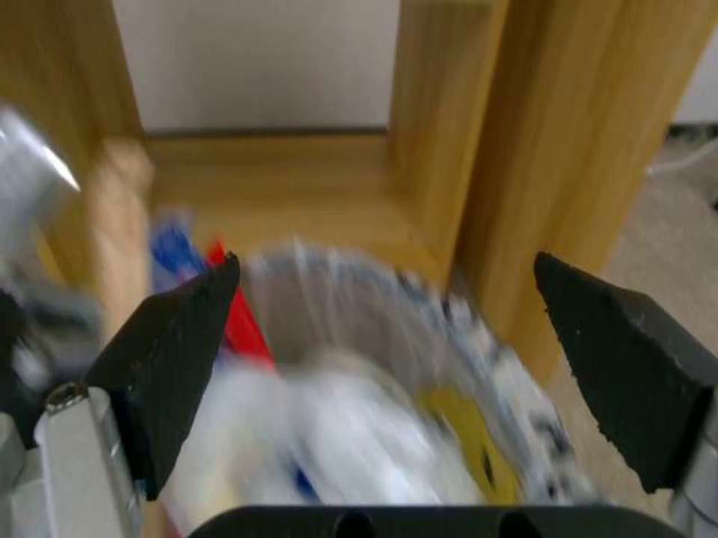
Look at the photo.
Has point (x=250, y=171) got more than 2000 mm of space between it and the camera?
no
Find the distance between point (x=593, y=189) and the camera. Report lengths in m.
0.450 m
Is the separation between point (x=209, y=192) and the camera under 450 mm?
no
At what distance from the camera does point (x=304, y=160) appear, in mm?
793 mm
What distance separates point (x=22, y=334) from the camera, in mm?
120 mm
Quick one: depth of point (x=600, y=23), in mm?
423 mm
